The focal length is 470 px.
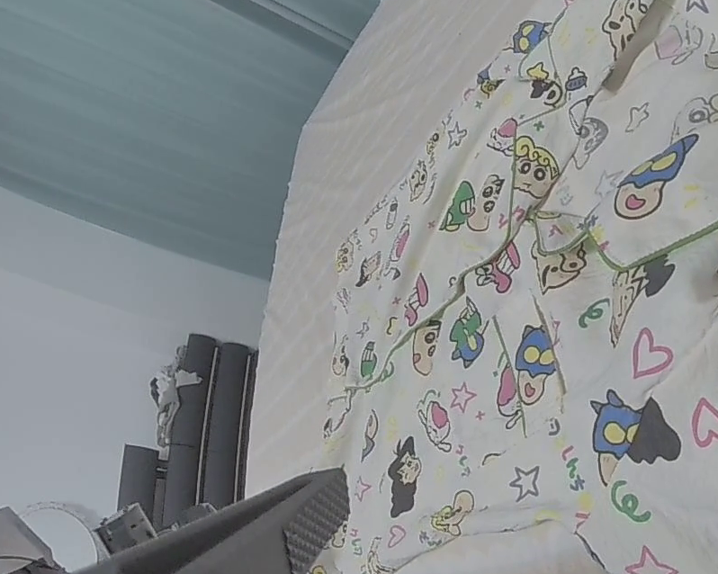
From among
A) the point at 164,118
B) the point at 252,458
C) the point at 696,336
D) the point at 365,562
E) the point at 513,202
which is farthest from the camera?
the point at 164,118

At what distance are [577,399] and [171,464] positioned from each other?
2.405 m

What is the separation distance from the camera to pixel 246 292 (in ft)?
9.658

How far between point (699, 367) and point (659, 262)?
0.168 feet

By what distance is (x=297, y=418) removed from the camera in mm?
766

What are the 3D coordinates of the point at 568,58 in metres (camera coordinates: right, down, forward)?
(0.141, -0.168, 0.290)

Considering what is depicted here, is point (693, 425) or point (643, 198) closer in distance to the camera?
point (693, 425)

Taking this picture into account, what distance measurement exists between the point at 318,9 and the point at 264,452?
1.487 m

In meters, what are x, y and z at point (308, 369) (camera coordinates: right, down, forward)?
(-0.083, 0.129, 0.772)

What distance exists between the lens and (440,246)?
429 millimetres

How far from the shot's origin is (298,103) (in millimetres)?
1968

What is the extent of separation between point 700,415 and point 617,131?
0.641 ft

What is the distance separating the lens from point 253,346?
281.9 cm

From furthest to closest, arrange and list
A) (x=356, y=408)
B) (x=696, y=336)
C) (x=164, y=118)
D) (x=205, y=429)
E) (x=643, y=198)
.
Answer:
(x=205, y=429) > (x=164, y=118) > (x=356, y=408) > (x=643, y=198) > (x=696, y=336)

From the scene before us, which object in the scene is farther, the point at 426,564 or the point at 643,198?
the point at 426,564

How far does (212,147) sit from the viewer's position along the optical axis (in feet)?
7.130

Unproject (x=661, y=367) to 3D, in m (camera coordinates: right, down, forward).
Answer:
(0.118, 0.036, 0.159)

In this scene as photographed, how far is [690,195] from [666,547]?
6.57 inches

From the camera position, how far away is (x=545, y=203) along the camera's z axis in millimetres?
309

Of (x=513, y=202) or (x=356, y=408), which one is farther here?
(x=356, y=408)

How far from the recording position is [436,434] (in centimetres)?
36.7

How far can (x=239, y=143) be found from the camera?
2160mm

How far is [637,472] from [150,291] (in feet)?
9.376
